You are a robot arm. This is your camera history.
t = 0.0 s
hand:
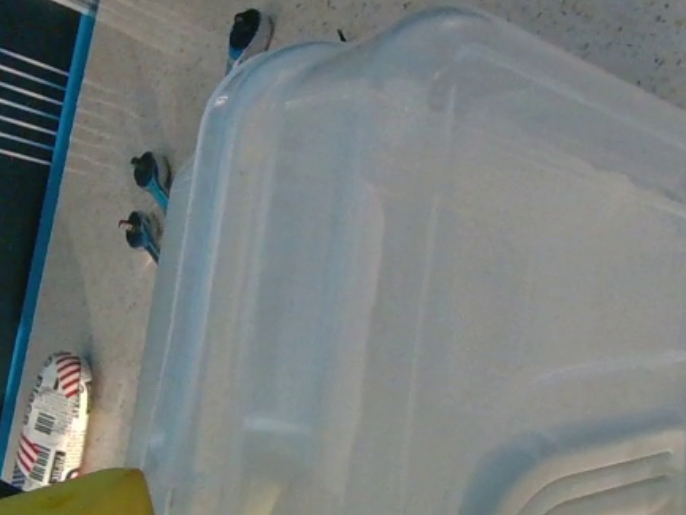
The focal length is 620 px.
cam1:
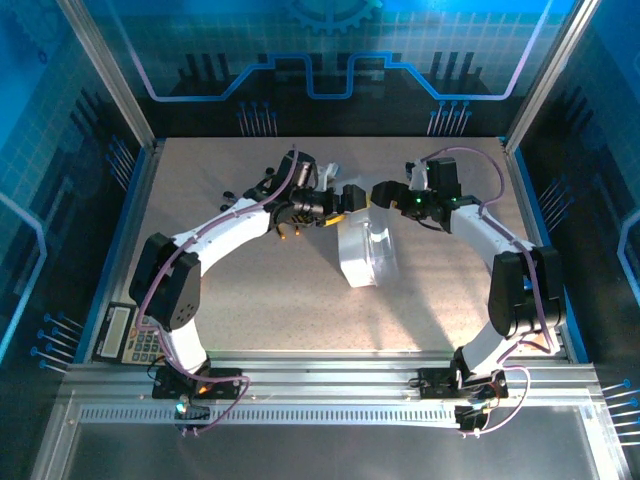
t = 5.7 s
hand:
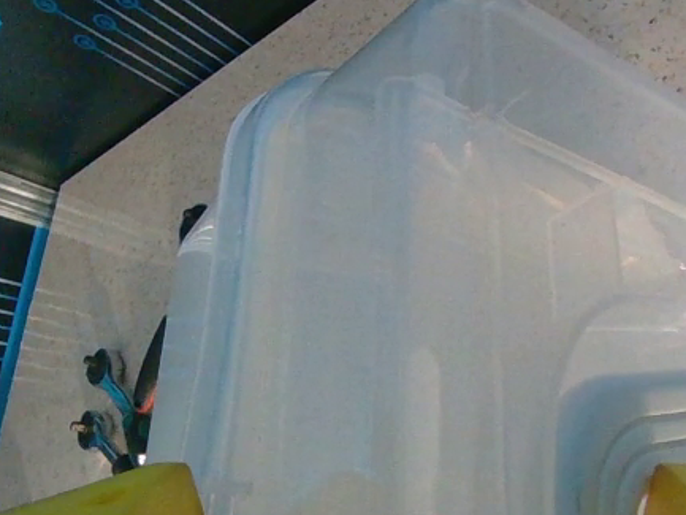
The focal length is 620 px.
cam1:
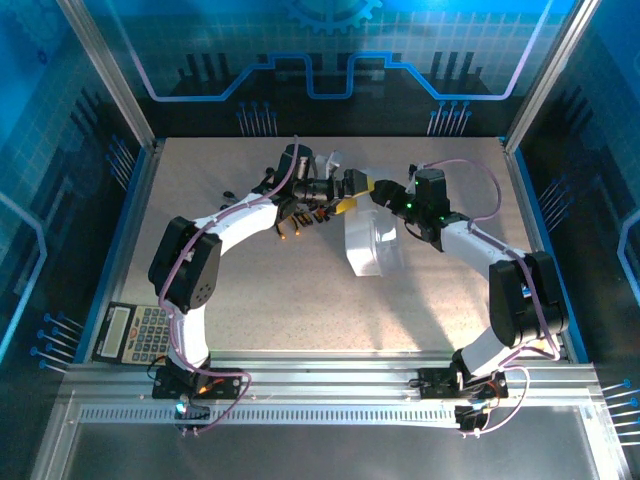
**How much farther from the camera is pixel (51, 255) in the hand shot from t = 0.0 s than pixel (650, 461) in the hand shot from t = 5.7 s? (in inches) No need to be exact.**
23 in

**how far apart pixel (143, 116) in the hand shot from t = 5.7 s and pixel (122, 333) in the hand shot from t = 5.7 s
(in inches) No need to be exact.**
9 in

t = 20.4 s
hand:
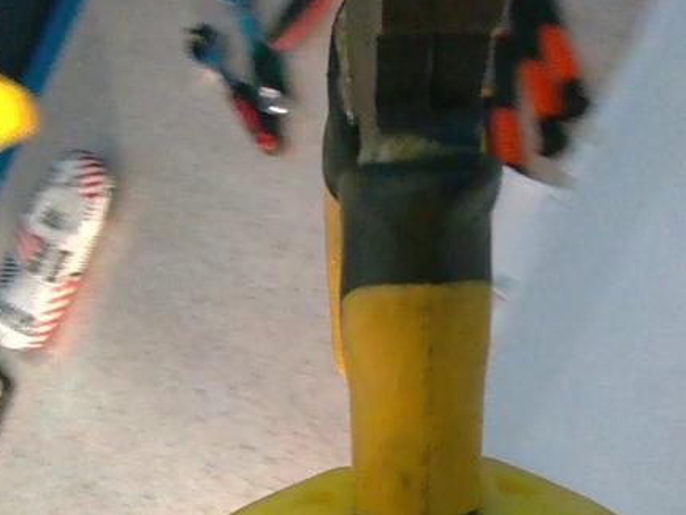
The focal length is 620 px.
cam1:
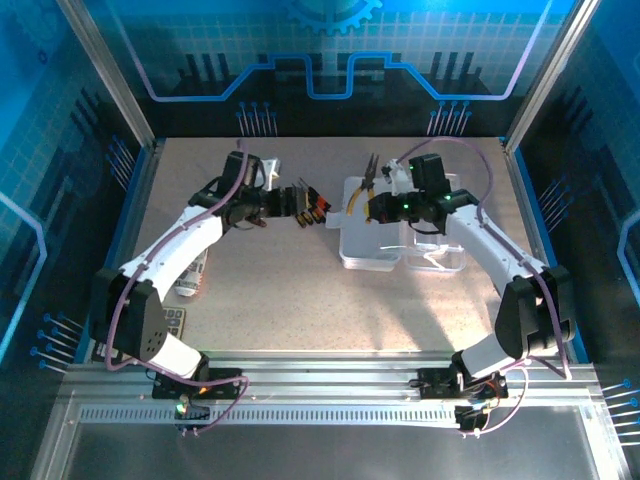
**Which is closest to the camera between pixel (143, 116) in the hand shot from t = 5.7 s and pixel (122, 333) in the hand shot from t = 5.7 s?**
Pixel (122, 333) in the hand shot from t = 5.7 s

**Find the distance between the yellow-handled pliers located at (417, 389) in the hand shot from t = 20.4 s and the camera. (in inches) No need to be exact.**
2 in

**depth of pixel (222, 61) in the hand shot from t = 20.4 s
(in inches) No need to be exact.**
18 in

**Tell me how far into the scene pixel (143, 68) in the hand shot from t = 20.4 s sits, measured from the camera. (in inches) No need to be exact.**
21 in

